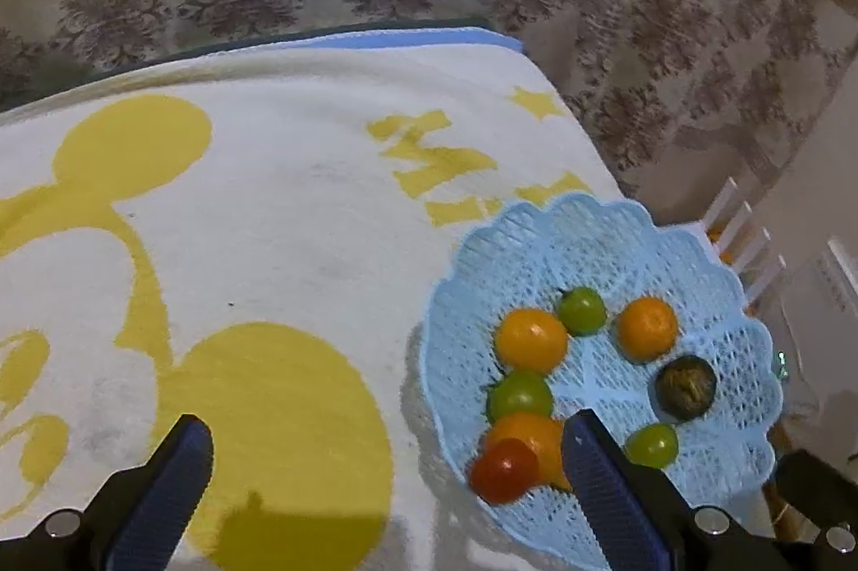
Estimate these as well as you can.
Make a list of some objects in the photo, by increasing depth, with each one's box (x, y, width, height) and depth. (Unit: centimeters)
red tomato: [469, 439, 71, 66]; 18.9 cm
orange fruit: [483, 413, 88, 78]; 21.4 cm
green fruit: [624, 423, 55, 46]; 23.3 cm
green fruit: [654, 355, 64, 66]; 24.5 cm
green fruit: [487, 370, 67, 53]; 24.5 cm
orange fruit: [493, 308, 76, 66]; 26.3 cm
orange fruit: [617, 297, 62, 66]; 26.7 cm
green fruit: [556, 286, 52, 50]; 28.2 cm

